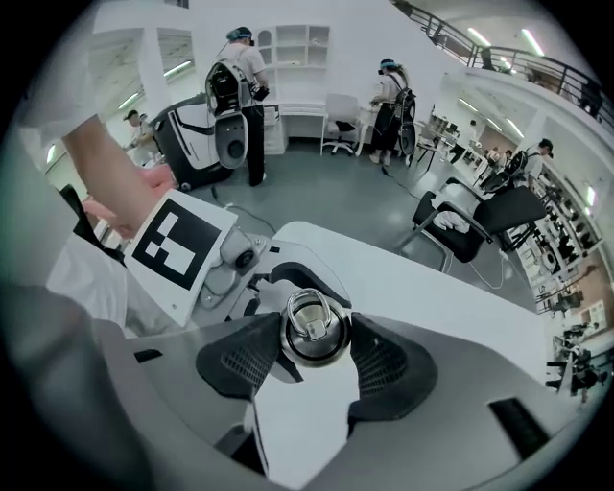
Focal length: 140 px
Judge whether the spot at pixel (x=341, y=126) lies more than 10 ft away from the camera. Answer in JSON. Answer: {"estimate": false}
Depth-wise, the lid or the spot at pixel (x=403, y=220): which comes first? Answer in JSON. Answer: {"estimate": "lid"}
